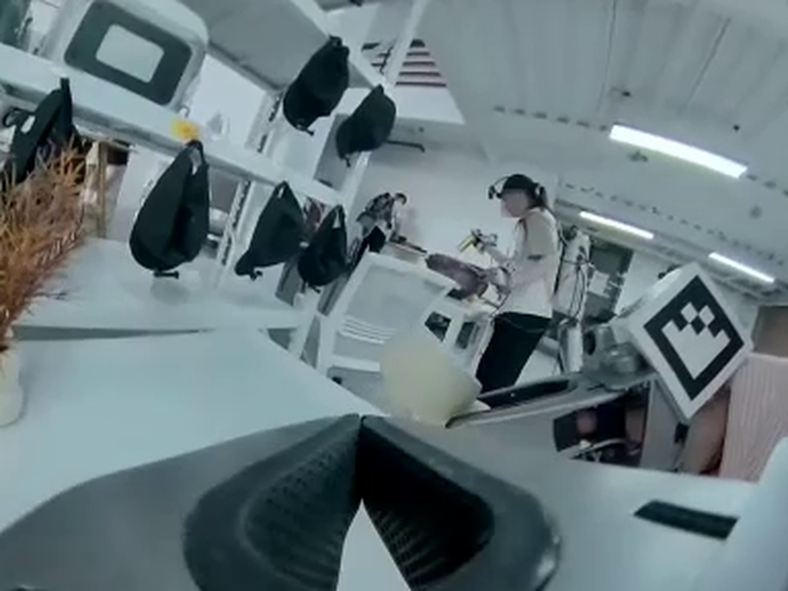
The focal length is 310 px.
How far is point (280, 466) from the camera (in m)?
0.07
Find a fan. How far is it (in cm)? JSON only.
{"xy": [425, 376], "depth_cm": 18.1}
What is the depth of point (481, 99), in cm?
288.8
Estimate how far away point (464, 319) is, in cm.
152.1
